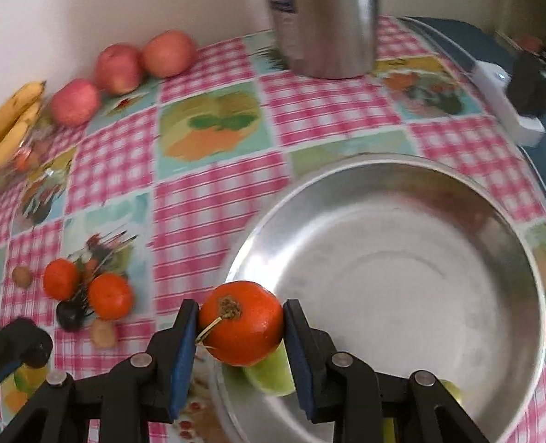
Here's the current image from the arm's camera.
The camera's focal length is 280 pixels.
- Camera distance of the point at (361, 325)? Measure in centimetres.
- 17.1 cm
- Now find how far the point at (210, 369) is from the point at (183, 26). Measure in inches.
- 16.7 in
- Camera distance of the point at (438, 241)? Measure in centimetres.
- 18.5 cm
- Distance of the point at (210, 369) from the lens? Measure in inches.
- 5.6 in
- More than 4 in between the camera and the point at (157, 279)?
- yes
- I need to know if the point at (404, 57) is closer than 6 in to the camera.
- no
